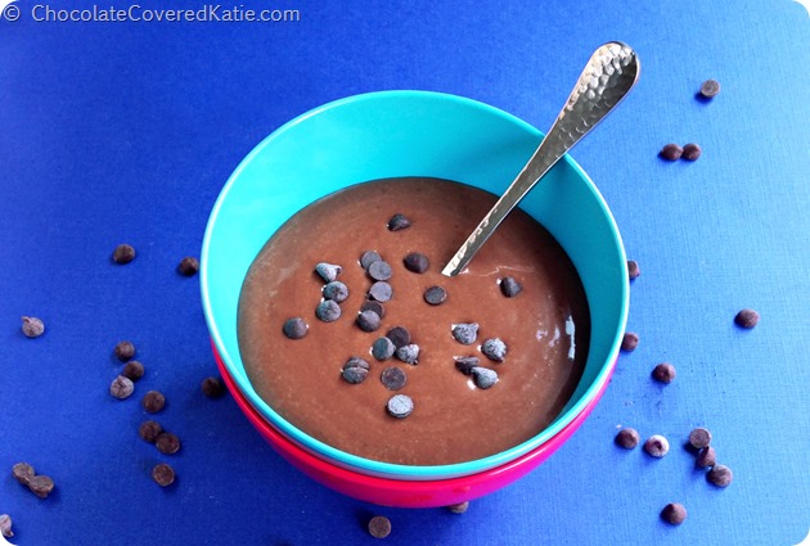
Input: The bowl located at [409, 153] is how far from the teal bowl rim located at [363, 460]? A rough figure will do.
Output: It's about 115 mm.
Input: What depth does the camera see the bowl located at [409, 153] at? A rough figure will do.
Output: 438 mm or so.
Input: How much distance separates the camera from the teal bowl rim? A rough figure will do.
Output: Close to 366 mm.
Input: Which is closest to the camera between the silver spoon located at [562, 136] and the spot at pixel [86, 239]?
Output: The silver spoon located at [562, 136] is in front.
